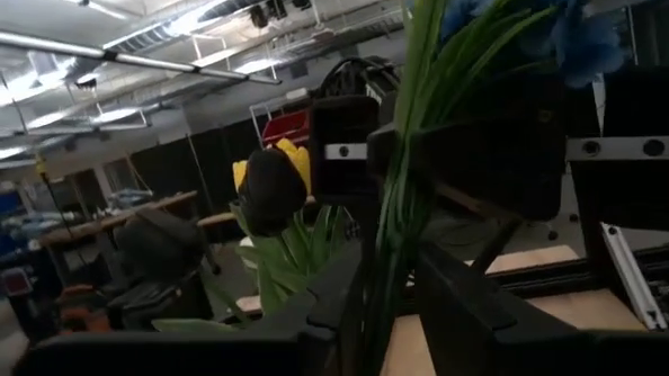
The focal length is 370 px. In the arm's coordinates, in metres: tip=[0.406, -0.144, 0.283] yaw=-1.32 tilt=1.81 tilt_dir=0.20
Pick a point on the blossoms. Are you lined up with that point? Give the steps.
Blossoms: pixel (408, 116)
Spot straight below the gripper: (396, 259)
Error right in the picture ≈ 0.013 m
Error up in the picture ≈ 0.014 m
Picture right, in the arm's axes = (cos(yaw), sin(yaw)) = (cos(-1.32), sin(-1.32)) = (0.248, -0.969)
Picture up, in the arm's axes = (-sin(yaw), cos(yaw)) = (0.969, 0.248)
Move = error right × picture right + error up × picture up = 0.013 × (0.248, -0.969) + 0.014 × (0.969, 0.248) = (0.017, -0.009) m
Target = tip + move = (0.406, -0.144) + (0.017, -0.009) = (0.423, -0.153) m
Length of the move = √(0.017² + (-0.009)²) = 0.019 m
Lined up (within 0.02 m)? 0.019 < 0.02, so yes
